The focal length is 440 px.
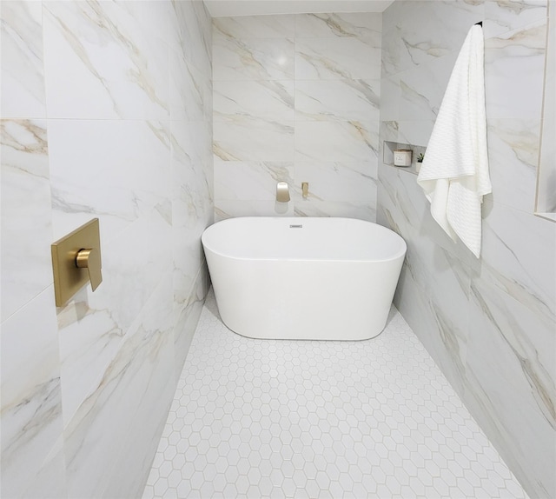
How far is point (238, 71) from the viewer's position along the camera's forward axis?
373cm

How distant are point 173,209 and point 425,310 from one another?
5.47 ft

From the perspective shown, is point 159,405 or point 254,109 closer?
point 159,405

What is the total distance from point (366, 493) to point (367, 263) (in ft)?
4.30

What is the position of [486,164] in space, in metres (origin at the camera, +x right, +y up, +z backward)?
(0.91, 0.37, -1.93)

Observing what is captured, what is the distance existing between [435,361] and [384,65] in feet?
7.79

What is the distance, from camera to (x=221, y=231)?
11.7ft

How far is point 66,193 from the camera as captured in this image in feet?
3.40

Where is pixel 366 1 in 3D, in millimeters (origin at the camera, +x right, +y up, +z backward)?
(668, 1878, -3338)

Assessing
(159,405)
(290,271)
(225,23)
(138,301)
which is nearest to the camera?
(138,301)

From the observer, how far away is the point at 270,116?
12.4 ft

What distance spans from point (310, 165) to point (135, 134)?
2449 millimetres

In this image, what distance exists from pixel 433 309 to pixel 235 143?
218cm

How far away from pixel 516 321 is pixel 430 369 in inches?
36.3

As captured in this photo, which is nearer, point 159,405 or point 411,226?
point 159,405

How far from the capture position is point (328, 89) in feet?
12.3

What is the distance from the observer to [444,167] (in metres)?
2.09

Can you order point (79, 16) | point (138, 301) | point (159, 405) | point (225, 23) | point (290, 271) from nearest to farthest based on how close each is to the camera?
1. point (79, 16)
2. point (138, 301)
3. point (159, 405)
4. point (290, 271)
5. point (225, 23)

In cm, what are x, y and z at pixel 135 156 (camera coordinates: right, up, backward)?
(-51, 33, -157)

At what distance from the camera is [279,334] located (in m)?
2.92

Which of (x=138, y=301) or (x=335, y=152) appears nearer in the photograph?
(x=138, y=301)

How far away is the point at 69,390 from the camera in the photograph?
1073mm

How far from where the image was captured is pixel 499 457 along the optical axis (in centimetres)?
190
